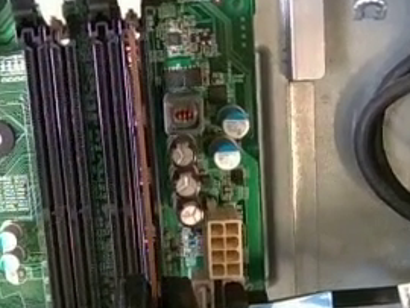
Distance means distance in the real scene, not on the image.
est. distance the spot at <205, 38> to the spot at <64, 41> = 1.6 inches.
range the spot at <382, 240> to the spot at <295, 299> = 1.8 inches.
the spot at <34, 204> depth value = 7.2 inches.
d(the spot at <176, 307>, the spot at <34, 204>) = 2.5 inches.
closer one (the spot at <44, 67>, the spot at <382, 240>) = The spot at <44, 67>.
depth of the spot at <64, 41> = 6.5 inches.
